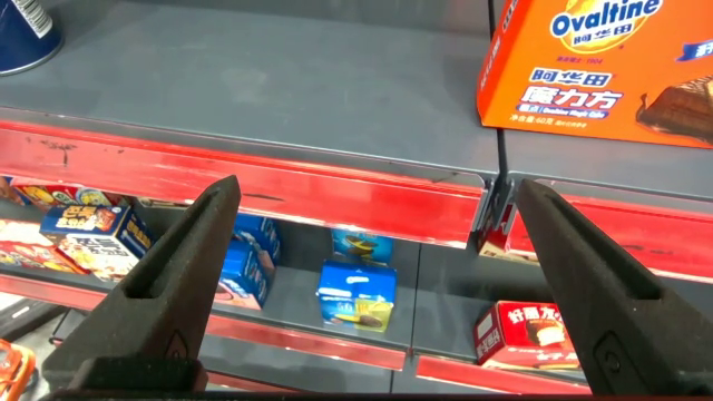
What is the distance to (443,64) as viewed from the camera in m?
0.27

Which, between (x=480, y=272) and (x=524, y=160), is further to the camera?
(x=480, y=272)

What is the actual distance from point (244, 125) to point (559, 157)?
0.20 m

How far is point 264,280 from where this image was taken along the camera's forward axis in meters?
0.57

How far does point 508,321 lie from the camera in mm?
467

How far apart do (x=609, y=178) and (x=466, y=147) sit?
8.1 centimetres

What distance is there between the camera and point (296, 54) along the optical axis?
0.28m

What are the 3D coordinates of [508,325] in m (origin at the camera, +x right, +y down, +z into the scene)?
(0.197, 0.162, 0.465)

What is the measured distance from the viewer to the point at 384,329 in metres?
0.55

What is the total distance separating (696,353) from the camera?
66 mm

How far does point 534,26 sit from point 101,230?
1.814ft

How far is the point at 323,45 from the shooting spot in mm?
286

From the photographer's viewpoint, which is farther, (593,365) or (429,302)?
(429,302)

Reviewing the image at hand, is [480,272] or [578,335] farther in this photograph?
[480,272]

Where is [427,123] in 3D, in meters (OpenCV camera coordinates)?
(0.048, -0.050, 0.240)

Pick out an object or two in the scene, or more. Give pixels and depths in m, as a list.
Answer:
- orange cardboard box (602,67): 0.183 m

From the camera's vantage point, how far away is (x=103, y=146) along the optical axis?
0.753 feet

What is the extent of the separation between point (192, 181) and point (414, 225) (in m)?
0.14
